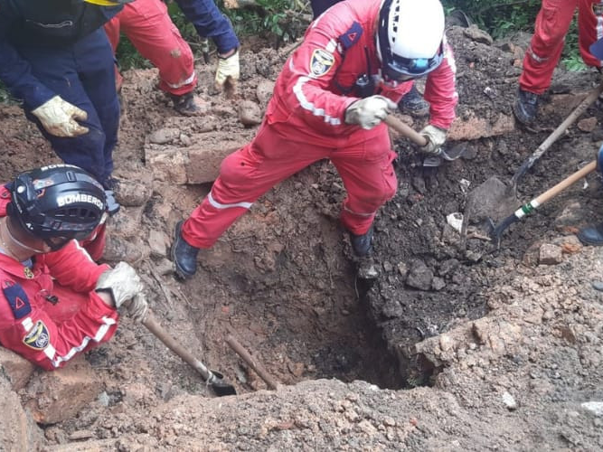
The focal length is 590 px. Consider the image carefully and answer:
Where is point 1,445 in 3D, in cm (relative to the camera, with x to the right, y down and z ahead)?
(-112, 82, 221)

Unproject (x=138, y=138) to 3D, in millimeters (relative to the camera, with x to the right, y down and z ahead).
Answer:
(-1278, -685, 4632)

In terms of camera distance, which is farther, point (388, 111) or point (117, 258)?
point (117, 258)

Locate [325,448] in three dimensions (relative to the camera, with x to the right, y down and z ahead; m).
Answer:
(0.10, 0.97, 2.55)

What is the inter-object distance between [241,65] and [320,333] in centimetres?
235

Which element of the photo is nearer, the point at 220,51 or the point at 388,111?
the point at 388,111

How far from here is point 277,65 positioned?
16.4ft

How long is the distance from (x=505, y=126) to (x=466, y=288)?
1.44 metres

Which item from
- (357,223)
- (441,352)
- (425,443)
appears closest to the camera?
(425,443)

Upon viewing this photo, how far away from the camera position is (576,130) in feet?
15.1

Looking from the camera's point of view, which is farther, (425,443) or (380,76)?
(380,76)

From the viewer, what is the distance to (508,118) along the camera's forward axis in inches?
183

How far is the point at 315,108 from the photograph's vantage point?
10.1ft

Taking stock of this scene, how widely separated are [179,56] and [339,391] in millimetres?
2678

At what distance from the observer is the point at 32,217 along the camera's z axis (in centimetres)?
256

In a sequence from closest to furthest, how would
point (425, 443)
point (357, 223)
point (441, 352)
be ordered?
point (425, 443) → point (441, 352) → point (357, 223)

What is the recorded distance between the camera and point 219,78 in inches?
177

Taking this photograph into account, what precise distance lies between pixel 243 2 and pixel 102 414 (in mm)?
4308

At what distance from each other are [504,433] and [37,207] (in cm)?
229

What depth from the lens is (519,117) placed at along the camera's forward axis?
4656mm

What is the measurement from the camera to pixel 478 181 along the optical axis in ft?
15.3

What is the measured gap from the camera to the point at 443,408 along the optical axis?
2.80 m

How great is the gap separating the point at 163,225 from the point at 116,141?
682 millimetres
